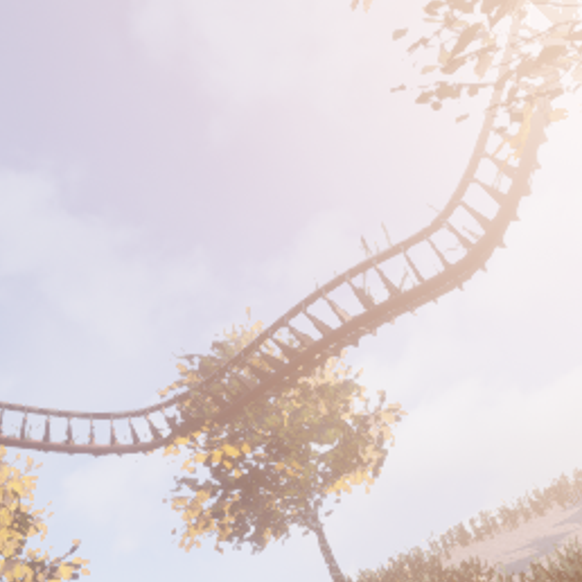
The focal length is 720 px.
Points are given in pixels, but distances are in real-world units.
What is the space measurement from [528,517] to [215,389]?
1732cm

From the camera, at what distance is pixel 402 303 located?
20.8m

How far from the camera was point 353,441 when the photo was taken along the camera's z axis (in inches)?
1034

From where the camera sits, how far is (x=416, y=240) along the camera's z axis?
20.8m

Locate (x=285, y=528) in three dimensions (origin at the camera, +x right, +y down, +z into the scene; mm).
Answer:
(-291, 10167, 30889)

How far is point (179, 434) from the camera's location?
27765mm

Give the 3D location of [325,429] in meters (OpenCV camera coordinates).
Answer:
(1.16, 4.79, 24.99)

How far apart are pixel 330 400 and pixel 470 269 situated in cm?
821

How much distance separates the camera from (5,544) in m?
27.6

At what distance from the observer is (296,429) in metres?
26.9

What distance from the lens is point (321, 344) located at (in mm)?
22412

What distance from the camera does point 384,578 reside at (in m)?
29.9

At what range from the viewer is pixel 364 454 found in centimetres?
2617

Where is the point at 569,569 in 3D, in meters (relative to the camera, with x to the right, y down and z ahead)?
(6.12, 6.15, 16.25)
